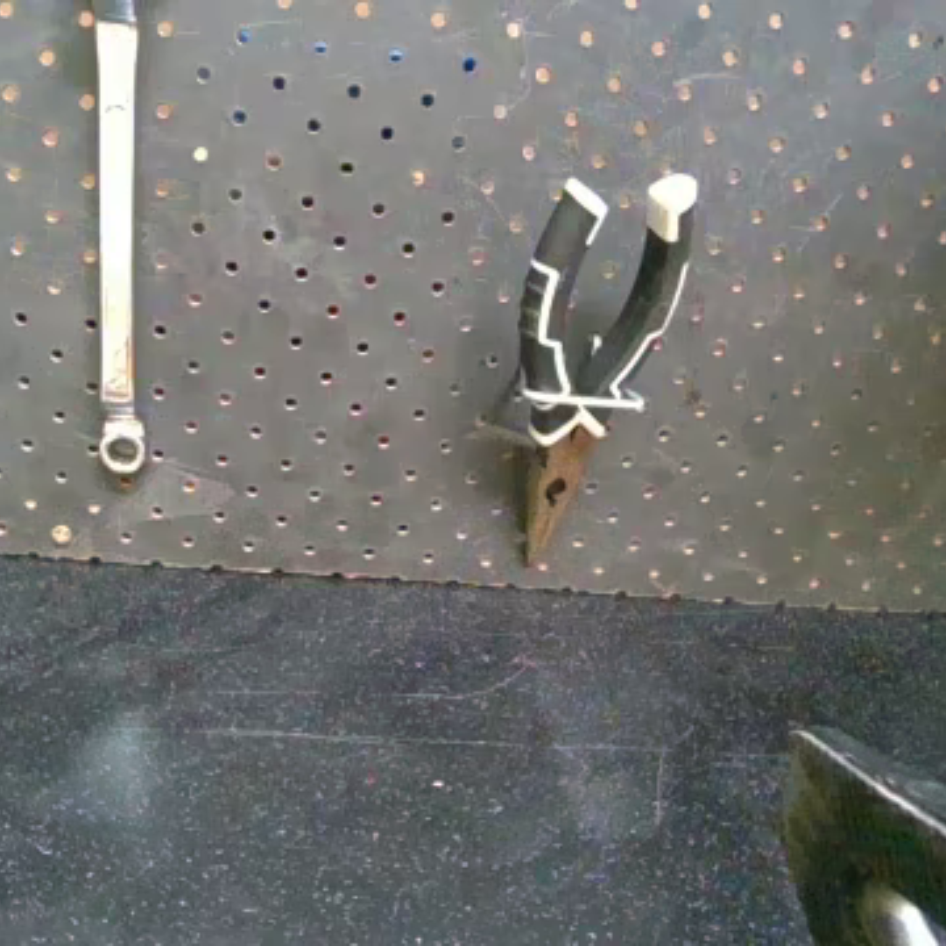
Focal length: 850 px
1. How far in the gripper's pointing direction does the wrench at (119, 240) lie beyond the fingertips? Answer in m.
0.235 metres
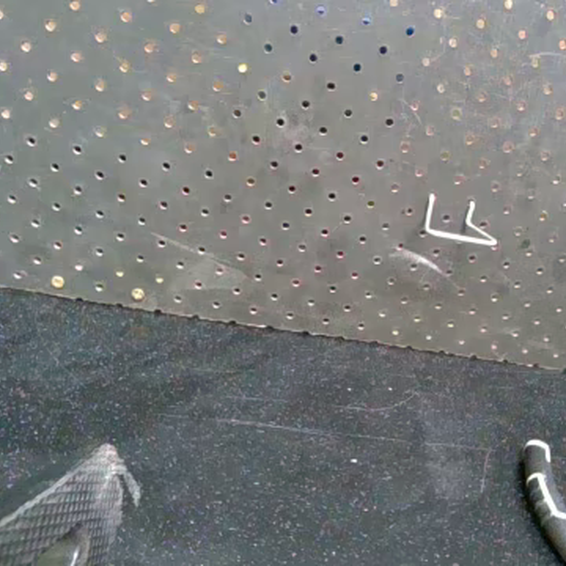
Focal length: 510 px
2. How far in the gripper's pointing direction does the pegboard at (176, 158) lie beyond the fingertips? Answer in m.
0.236 metres
